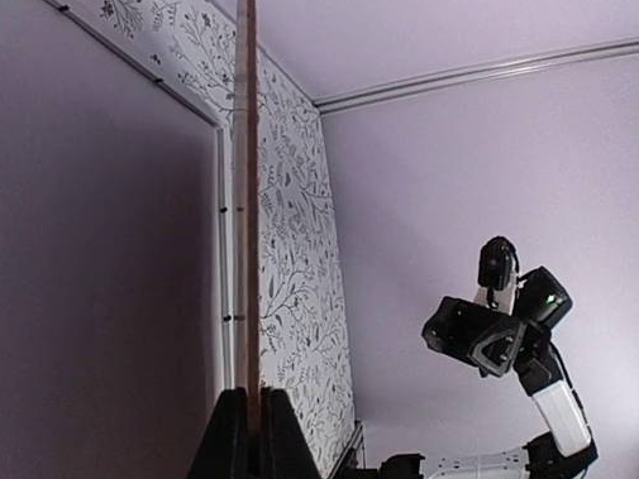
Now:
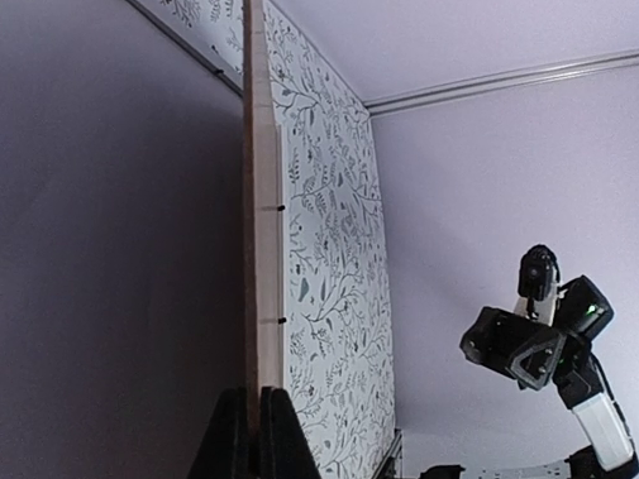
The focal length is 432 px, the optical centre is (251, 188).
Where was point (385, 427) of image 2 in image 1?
[344, 419]
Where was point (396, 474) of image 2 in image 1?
[358, 464]
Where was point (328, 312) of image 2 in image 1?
[277, 309]
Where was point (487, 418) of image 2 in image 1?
[446, 407]
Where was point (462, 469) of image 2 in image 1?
[422, 458]
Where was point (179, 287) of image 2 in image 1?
[123, 289]
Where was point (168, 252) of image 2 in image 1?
[112, 256]
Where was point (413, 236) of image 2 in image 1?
[365, 232]
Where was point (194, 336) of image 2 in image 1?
[139, 336]
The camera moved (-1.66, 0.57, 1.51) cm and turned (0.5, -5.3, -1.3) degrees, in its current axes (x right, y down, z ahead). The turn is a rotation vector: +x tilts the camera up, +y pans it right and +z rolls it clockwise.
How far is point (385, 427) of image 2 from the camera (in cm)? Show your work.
Same point in image 1: (344, 419)
Lens distortion: too large to triangulate
Estimated depth: about 70.3 cm
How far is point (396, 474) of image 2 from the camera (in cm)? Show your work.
Same point in image 1: (358, 464)
Lens distortion: too large to triangulate
Estimated depth: about 73.5 cm
